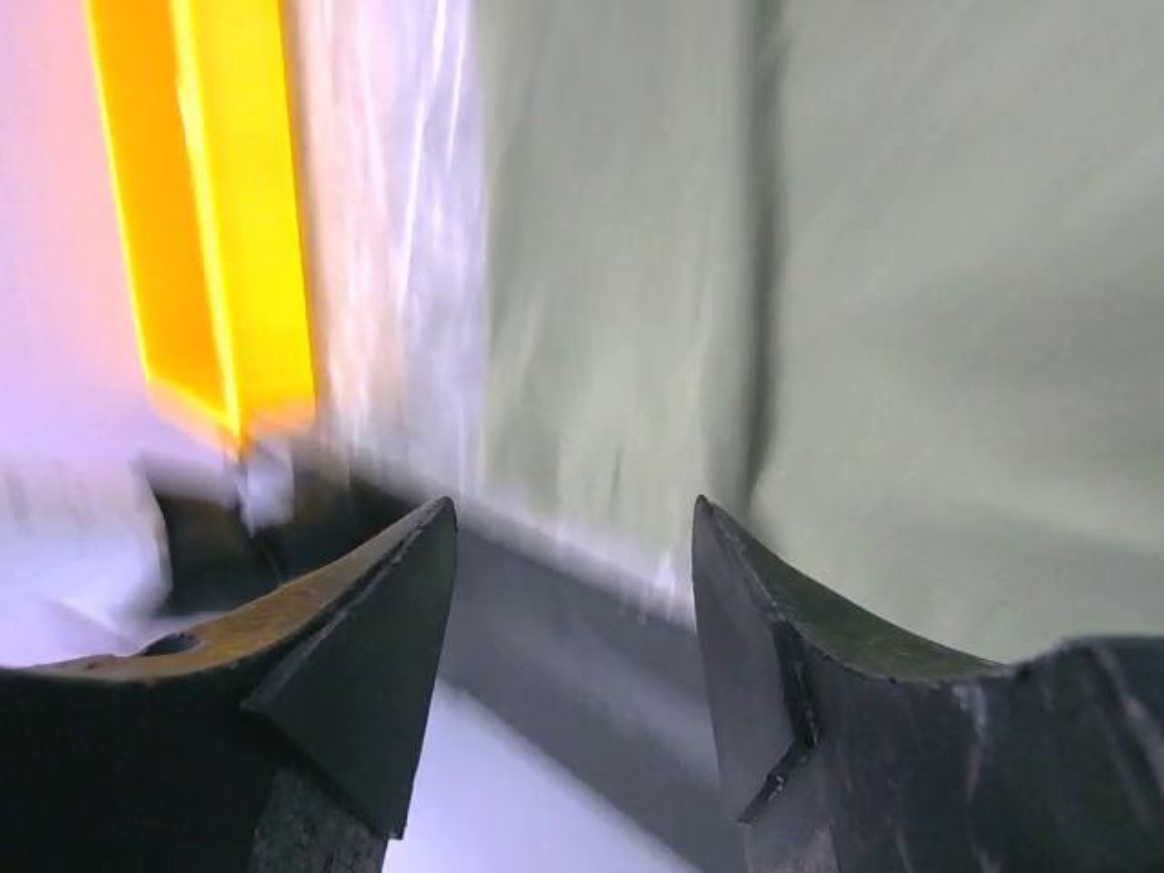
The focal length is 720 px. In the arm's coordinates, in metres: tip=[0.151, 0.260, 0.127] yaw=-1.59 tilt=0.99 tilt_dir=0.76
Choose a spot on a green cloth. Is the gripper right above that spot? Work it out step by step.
Green cloth: at (826, 253)
Where the gripper would land: (854, 430)
Error right in the image ≈ -0.013 m
Error up in the image ≈ 0.055 m
Image right, in the arm's axes = (cos(yaw), sin(yaw)) = (cos(-1.59), sin(-1.59)) = (-0.019, -1.000)
Image up, in the arm's axes = (-sin(yaw), cos(yaw)) = (1.000, -0.019)
Move = error right × image right + error up × image up = -0.013 × (-0.019, -1.000) + 0.055 × (1.000, -0.019) = (0.055, 0.012) m
Target = tip + move = (0.151, 0.260) + (0.055, 0.012) = (0.206, 0.272) m
Distance to move = √(0.055² + 0.012²) = 0.056 m
Lined up (within 0.02 m)? 0.056 ≥ 0.02, so no
